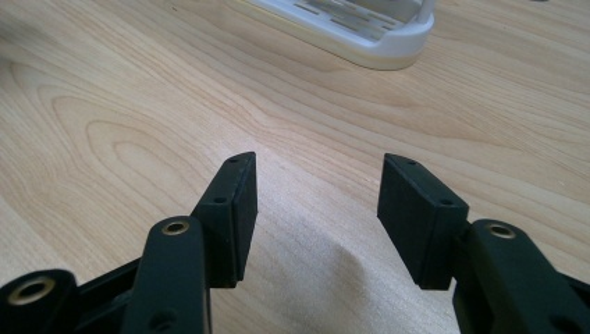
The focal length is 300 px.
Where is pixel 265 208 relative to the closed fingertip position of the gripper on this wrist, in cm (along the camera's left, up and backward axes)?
(2.1, -1.1, -1.8)

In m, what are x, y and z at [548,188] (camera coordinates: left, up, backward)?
(-0.127, -0.011, -0.150)

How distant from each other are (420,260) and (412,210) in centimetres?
1.3

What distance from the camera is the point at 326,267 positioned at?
11.7 cm

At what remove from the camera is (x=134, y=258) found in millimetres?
113

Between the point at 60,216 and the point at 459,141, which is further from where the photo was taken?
the point at 459,141

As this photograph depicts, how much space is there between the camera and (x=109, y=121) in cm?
15.3

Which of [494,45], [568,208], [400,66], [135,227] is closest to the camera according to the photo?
[135,227]

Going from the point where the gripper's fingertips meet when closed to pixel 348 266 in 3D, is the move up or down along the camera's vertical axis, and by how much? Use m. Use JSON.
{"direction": "down", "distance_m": 0.032}

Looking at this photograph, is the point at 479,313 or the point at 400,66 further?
the point at 400,66

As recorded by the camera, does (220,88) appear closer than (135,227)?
No

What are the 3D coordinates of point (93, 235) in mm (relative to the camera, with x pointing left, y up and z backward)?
(78, -27, -117)

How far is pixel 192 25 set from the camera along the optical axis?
213 millimetres

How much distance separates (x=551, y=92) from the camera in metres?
0.200

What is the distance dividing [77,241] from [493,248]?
0.444 feet

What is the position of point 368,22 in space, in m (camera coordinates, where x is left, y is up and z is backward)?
(-0.052, 0.101, -0.211)

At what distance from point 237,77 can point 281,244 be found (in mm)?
109

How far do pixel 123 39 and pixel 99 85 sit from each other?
1.84 inches

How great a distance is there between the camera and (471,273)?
0.065m

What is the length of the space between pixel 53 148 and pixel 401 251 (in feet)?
0.513

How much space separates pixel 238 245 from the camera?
73mm

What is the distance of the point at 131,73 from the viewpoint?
17.7cm

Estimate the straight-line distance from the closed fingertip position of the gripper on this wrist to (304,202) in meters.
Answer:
0.024

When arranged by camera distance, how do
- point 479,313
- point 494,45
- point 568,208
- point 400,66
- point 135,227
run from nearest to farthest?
1. point 479,313
2. point 135,227
3. point 568,208
4. point 400,66
5. point 494,45

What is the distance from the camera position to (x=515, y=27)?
0.253 metres

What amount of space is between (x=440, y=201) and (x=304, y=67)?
0.470 ft

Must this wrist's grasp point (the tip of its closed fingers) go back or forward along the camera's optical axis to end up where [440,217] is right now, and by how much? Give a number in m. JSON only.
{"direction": "back", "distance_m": 0.041}
